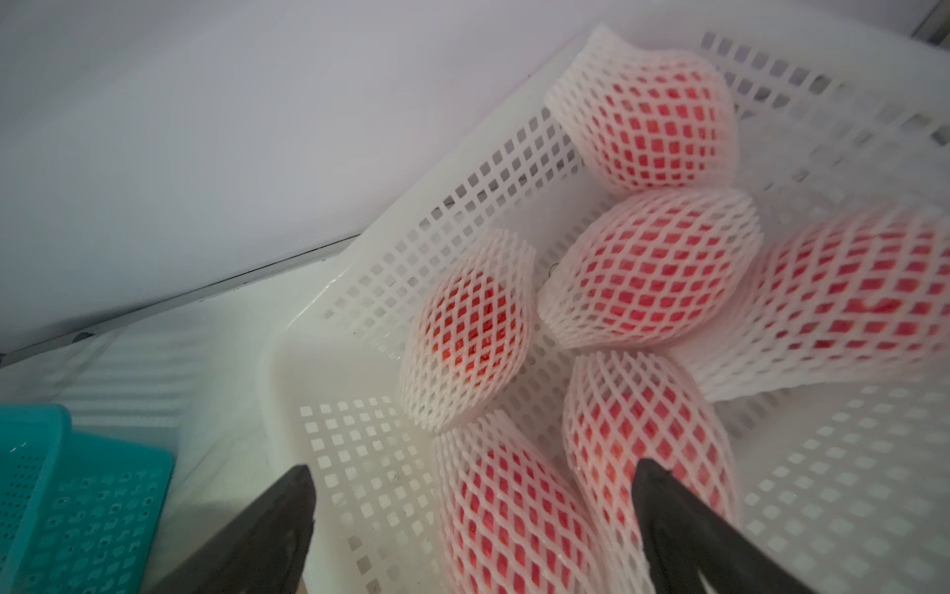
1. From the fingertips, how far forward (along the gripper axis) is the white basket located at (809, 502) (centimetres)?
4.4 cm
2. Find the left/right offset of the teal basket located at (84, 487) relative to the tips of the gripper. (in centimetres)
left: 29.3 cm
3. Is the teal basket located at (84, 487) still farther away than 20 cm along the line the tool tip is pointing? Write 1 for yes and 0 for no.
0
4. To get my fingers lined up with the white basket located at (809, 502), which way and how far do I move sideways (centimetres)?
right: 17.0 cm
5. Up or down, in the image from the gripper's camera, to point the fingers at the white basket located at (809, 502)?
down
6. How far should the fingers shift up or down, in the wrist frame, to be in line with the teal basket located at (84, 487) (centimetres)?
down: 15.0 cm
